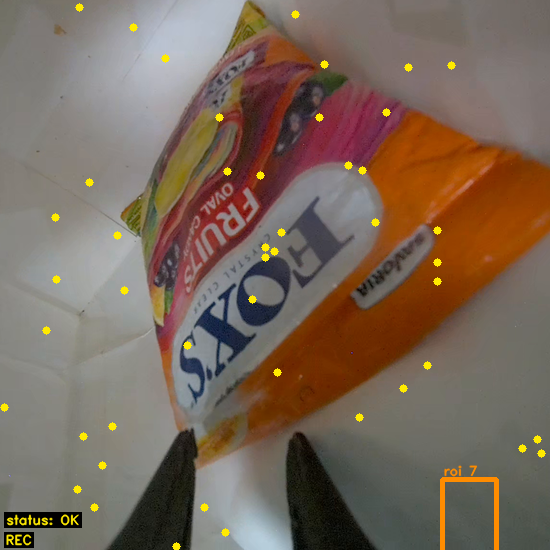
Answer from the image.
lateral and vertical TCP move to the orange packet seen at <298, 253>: Right 2 centimeters, up 5 centimeters
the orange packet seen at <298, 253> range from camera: 8 centimeters
